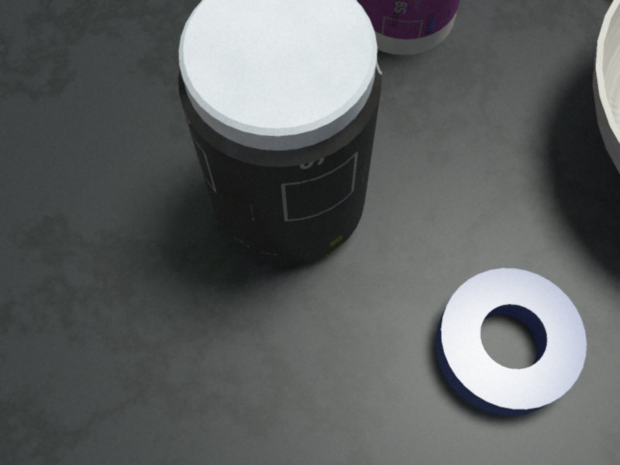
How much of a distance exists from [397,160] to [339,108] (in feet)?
0.494

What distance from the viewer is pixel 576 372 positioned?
35.9 cm

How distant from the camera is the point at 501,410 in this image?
361 millimetres

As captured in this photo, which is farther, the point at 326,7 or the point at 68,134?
the point at 68,134

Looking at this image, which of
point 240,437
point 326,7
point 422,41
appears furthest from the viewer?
point 422,41

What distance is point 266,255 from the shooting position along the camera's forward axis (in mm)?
384

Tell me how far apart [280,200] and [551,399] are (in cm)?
15.7

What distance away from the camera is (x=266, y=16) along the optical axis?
292mm

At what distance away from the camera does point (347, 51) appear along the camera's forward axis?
286 mm

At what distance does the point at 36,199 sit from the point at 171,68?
4.22 inches

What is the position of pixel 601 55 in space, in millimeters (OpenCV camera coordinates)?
(140, -85, 368)

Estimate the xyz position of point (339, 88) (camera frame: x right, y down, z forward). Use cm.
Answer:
(1.1, -5.2, 28.0)

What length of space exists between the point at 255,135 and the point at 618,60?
23.4cm

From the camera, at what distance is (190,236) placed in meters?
0.406

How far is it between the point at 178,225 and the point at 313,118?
0.156m

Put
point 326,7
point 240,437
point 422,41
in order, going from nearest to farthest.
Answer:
point 326,7 < point 240,437 < point 422,41

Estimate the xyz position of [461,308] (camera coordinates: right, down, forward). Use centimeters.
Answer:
(7.3, 3.7, 37.1)

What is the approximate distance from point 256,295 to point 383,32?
0.543ft

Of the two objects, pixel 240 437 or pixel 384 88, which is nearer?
pixel 240 437

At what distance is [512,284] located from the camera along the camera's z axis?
375mm

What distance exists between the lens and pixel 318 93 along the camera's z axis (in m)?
0.279

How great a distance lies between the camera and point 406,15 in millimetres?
415

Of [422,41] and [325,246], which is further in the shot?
[422,41]
